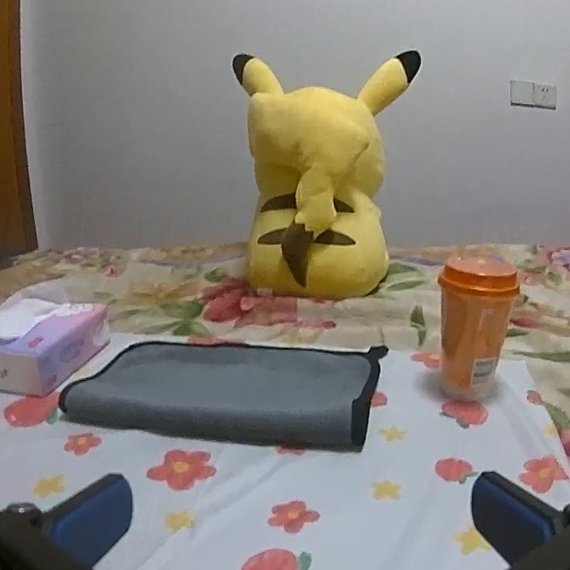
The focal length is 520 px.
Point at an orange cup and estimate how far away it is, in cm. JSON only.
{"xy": [477, 287], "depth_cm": 45.5}
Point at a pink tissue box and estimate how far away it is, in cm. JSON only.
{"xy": [33, 362], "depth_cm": 50.0}
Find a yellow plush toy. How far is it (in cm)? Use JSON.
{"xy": [315, 143], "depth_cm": 72.6}
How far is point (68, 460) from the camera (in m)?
0.416
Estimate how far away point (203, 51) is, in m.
1.594
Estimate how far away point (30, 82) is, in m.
1.692
